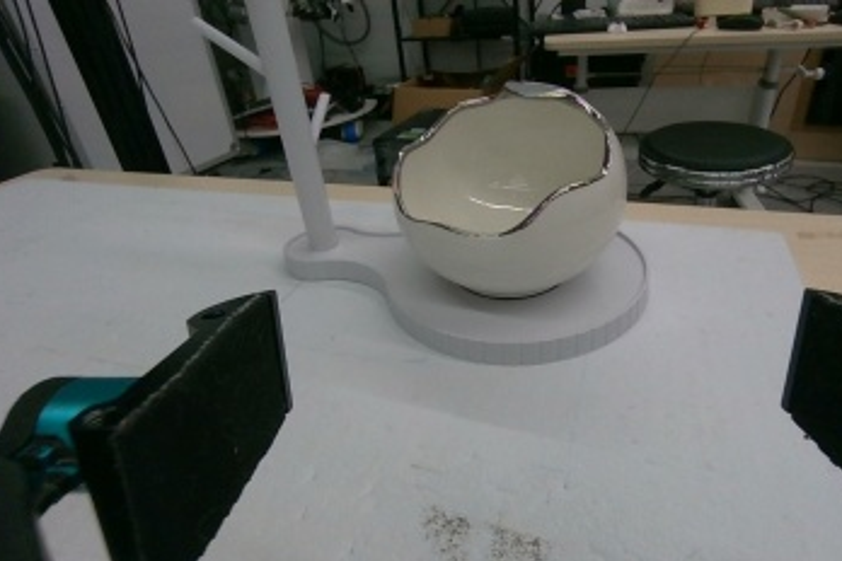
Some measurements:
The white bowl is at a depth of 36 centimetres.
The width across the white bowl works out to 13 centimetres.
